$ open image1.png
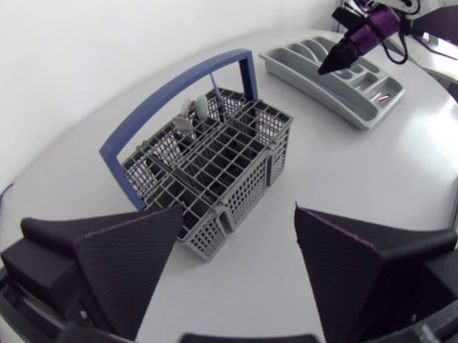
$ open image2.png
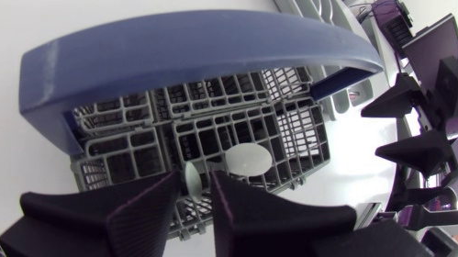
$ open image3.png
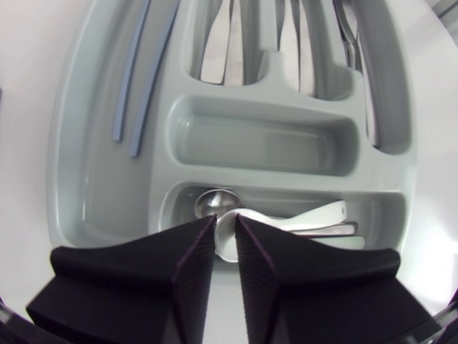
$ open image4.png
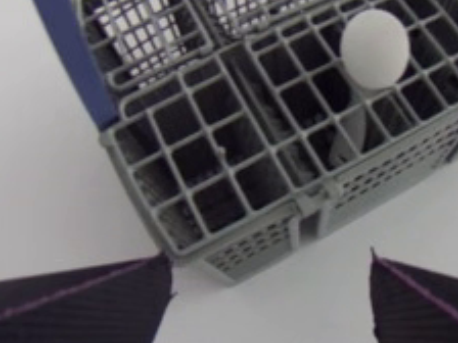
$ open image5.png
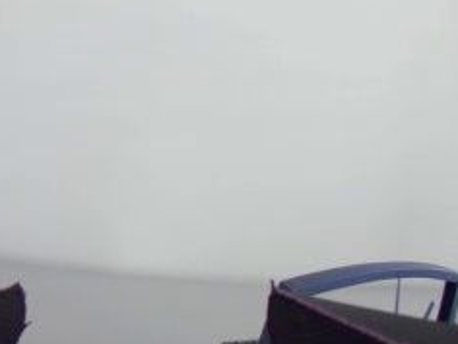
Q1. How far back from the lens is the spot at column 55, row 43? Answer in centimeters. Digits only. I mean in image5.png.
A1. 70.7

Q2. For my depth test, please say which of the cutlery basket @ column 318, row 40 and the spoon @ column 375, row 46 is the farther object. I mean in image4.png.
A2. cutlery basket

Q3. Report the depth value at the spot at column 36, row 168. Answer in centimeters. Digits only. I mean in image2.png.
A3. 16.0

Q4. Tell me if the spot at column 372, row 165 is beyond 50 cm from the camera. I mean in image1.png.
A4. No

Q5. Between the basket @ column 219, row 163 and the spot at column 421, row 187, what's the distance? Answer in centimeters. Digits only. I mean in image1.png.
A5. 39.6

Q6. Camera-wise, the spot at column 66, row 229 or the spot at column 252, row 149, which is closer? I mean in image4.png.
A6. spot at column 252, row 149

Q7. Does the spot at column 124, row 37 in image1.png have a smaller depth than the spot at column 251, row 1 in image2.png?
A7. No

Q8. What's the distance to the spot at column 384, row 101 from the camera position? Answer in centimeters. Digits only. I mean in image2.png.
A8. 19.0

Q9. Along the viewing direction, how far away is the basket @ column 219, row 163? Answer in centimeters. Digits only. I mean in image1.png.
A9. 26.3

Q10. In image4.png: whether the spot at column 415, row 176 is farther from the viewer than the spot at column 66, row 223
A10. No

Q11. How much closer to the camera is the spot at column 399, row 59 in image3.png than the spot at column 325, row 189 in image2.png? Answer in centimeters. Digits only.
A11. 22.2

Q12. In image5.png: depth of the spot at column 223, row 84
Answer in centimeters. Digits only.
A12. 78.6

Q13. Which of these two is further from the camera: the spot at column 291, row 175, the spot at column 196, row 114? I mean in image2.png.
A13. spot at column 291, row 175

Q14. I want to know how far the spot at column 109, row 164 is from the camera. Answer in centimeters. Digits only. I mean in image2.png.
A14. 11.1

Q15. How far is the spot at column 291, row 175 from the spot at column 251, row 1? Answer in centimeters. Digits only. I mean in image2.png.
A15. 37.1

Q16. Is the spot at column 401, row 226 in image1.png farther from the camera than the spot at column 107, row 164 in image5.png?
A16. No

